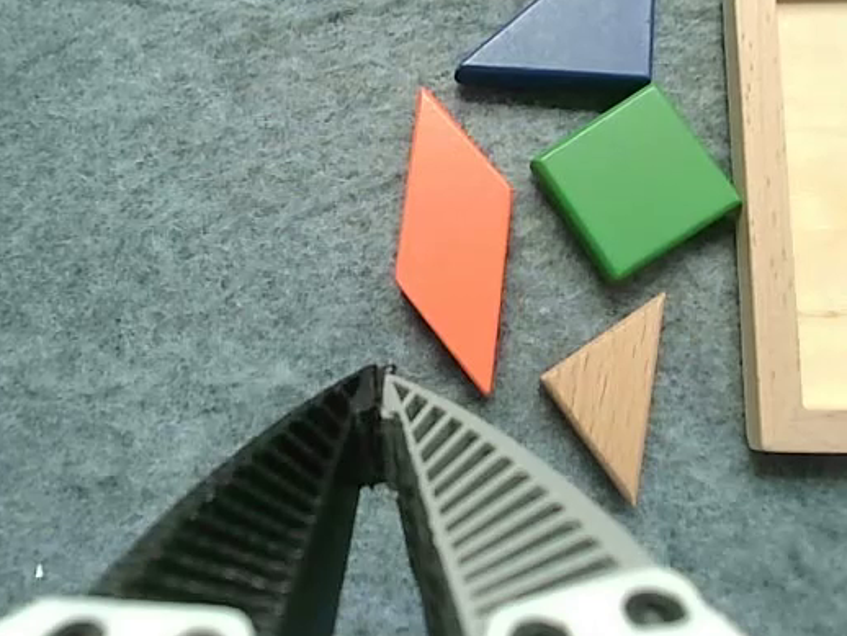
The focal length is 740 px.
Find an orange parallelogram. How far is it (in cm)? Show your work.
Pixel: (455, 237)
Endpoints: (398, 235), (508, 247)
Apparent size = sqrt((508 - 398)**2 + (247 - 235)**2) = 111 px
Real size ~ 2.6 cm
Distance from the camera = focal length * real size / apparent size = 740 * 2.6 / 111 = 17.3 cm
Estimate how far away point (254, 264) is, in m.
0.185
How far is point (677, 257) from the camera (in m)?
0.178
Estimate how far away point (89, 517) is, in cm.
17.8
